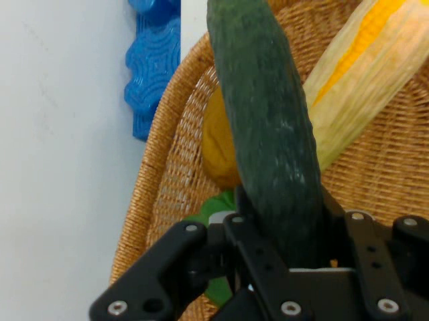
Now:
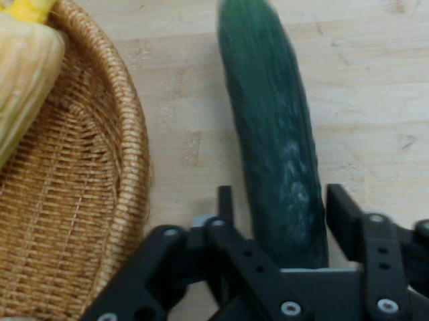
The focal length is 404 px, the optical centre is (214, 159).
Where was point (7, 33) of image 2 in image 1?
[415, 17]
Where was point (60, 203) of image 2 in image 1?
[402, 163]
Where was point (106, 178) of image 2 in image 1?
out of view
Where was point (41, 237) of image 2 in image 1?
[386, 191]
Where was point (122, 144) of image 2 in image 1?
out of view
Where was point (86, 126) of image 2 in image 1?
[417, 94]
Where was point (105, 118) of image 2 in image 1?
out of view
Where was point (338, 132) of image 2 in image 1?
out of view
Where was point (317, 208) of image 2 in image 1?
moved
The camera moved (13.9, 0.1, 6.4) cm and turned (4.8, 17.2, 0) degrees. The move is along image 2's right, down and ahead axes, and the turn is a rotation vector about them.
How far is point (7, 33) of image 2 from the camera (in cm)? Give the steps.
Same point in image 1: (415, 17)
Lens distortion: small
Corrected for the turn = (415, 17) rotated by (-4.8, -17.2, 0) degrees = (277, 65)
Parallax in x = 277 - 7 = 270 px
Pixels from centre = 277 - 214 = 63 px
Depth = (focal length · move right - pixels from centre · move ahead) / parallax = (404 · 13.9 - 63 · 6.4) / 270 = (5615.6 - 403.2) / 270 = 5212.4 / 270 = 19.3 cm
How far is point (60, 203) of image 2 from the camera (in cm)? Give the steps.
Same point in image 1: (402, 163)
Lens distortion: small
Corrected for the turn = (402, 163) rotated by (-4.8, -17.2, 0) degrees = (269, 195)
Parallax in x = 269 - 60 = 209 px
Pixels from centre = 269 - 214 = 55 px
Depth = (focal length · move right - pixels from centre · move ahead) / parallax = (404 · 13.9 - 55 · 6.4) / 209 = (5615.6 - 352) / 209 = 5263.6 / 209 = 25.2 cm
